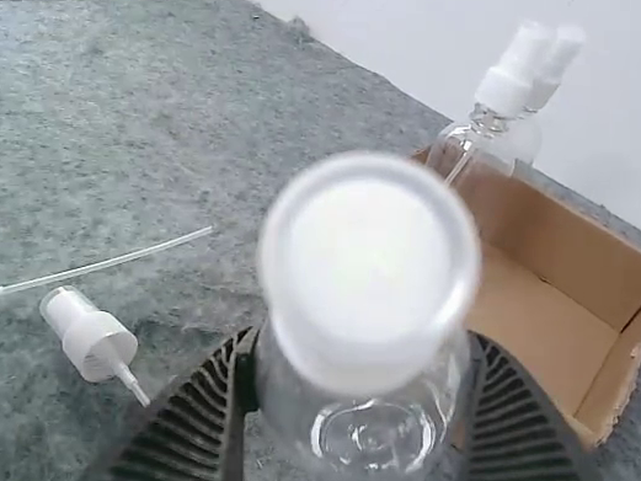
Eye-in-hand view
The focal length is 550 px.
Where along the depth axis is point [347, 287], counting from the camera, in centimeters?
Roughly 8.7cm.
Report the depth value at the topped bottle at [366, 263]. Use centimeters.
Roughly 8.7cm.
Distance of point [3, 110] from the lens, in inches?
Roughly 14.3in.
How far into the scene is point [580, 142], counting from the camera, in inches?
Roughly 18.2in.
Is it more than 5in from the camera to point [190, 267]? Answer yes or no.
Yes.
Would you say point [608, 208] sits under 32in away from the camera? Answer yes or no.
Yes.
